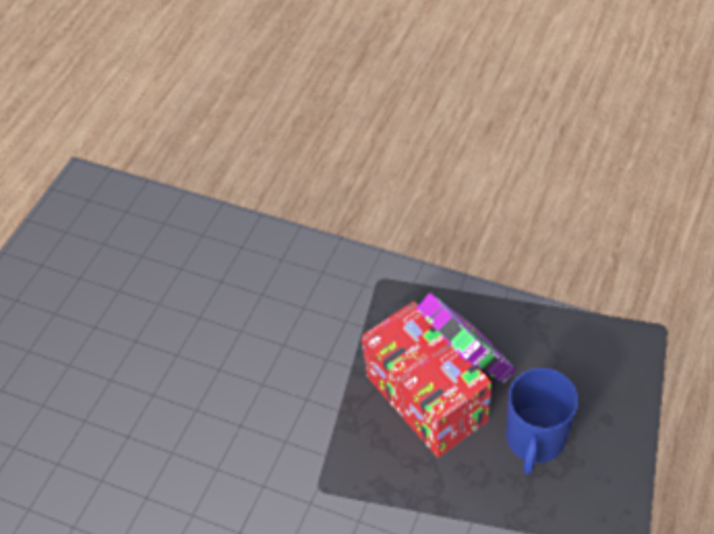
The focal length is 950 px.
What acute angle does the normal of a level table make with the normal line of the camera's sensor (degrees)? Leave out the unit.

36

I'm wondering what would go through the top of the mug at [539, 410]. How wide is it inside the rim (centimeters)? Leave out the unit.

7

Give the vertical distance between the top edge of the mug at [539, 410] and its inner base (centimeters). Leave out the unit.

9

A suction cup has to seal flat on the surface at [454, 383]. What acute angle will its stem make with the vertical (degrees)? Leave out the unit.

0

